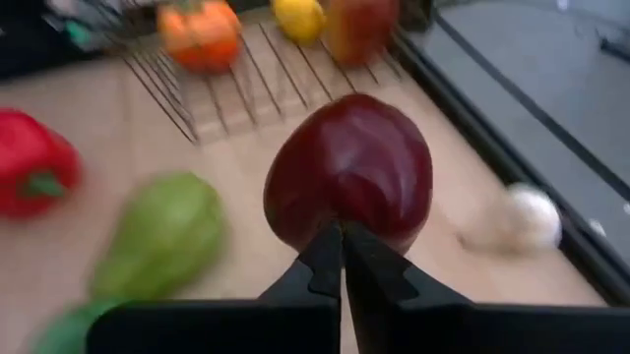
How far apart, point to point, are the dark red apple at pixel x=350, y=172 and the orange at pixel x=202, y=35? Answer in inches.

10.7 in

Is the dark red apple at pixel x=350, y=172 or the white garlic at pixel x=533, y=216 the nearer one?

the dark red apple

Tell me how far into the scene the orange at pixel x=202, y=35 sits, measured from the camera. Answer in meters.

0.313 m

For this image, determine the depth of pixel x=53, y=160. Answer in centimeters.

23.8 cm

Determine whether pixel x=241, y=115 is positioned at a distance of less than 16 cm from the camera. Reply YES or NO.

NO

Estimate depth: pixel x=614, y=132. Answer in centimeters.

142.4 cm

